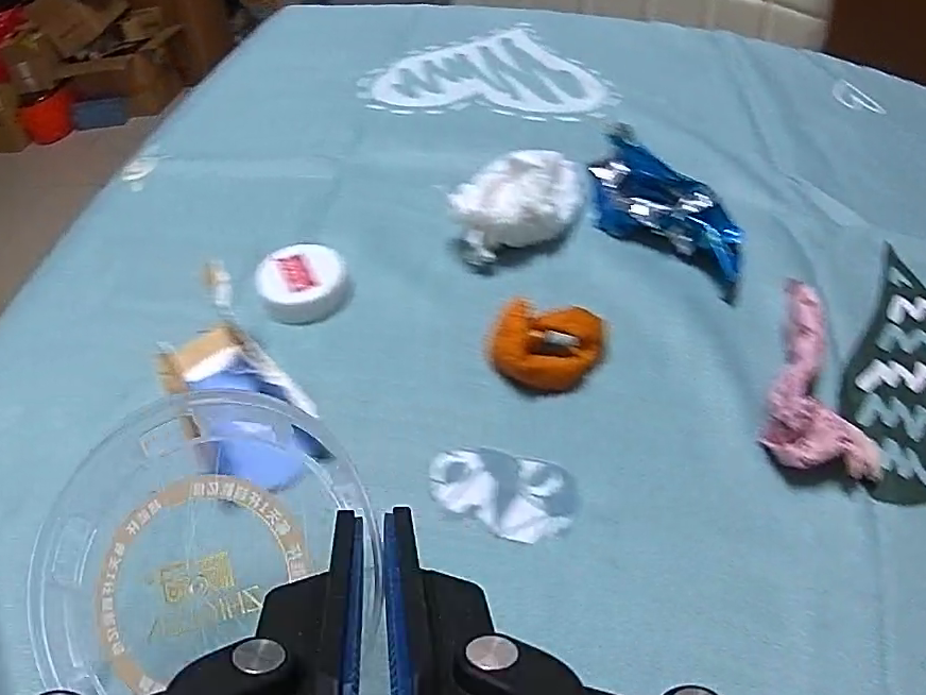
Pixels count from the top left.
Looking at the white cap, how wide is it, in m? A rough figure will do.
Answer:
0.04 m
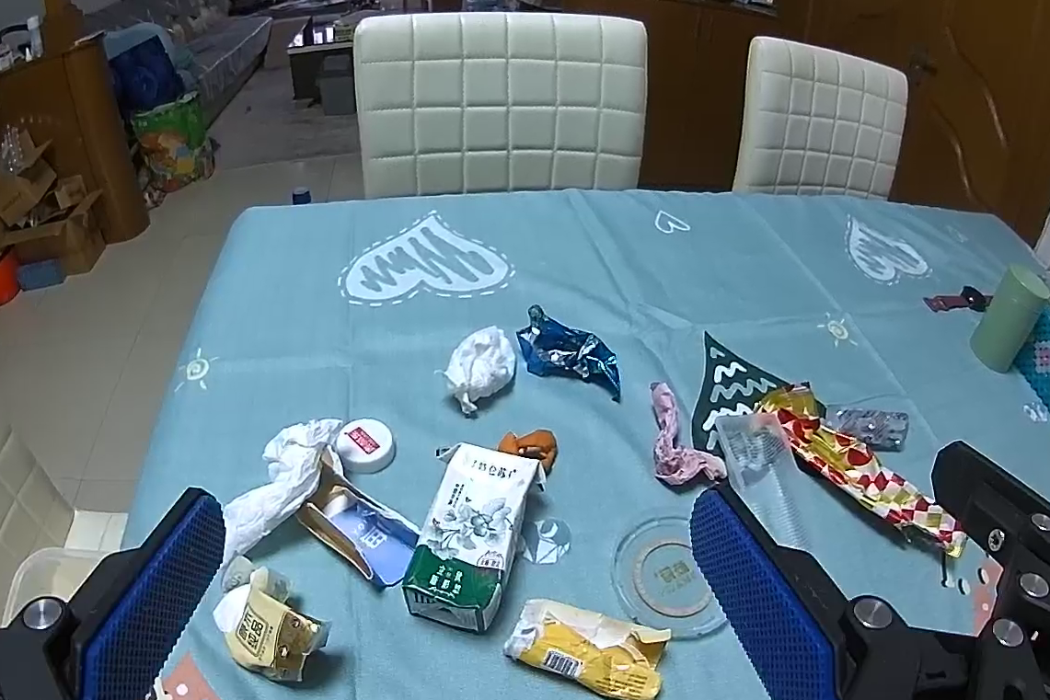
Looking at the green-and-white carton, how wide is it, in m? A rough figure will do.
Answer:
0.05 m
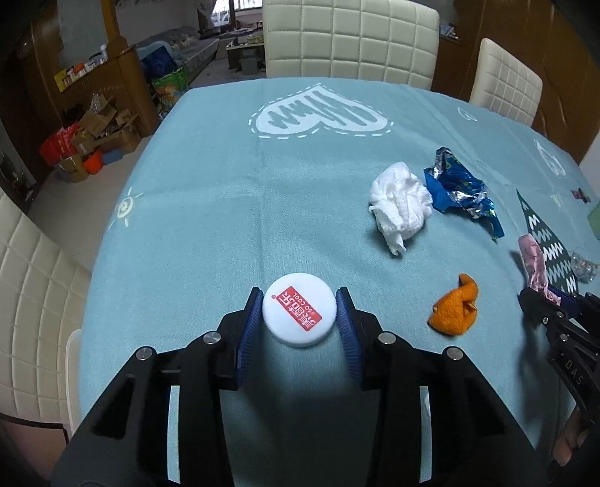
Looking at the round white lid, how wide is it, in m? A rough figure will do.
Answer:
0.04 m
